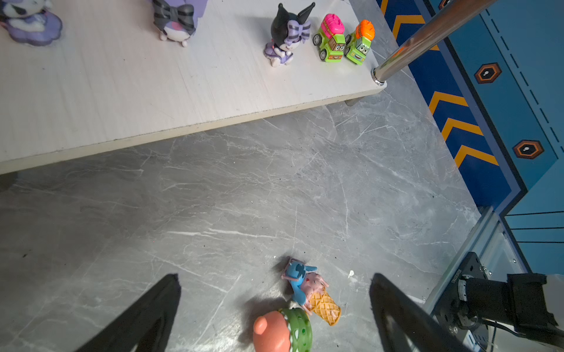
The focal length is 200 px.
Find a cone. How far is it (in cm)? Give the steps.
Pixel: (326, 308)
Edge pixels: (313, 294), (337, 322)
Apparent size = √((337 - 313)² + (322 - 294)²) = 37 px
Physical size ≈ 3.9 cm
Depth = focal length × physical size / apparent size = 200 × 3.9 / 37 = 21.1 cm
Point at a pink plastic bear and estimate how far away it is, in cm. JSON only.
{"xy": [314, 284], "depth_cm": 22.4}
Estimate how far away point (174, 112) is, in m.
0.173
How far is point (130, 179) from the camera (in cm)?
20.1
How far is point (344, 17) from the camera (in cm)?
33.4
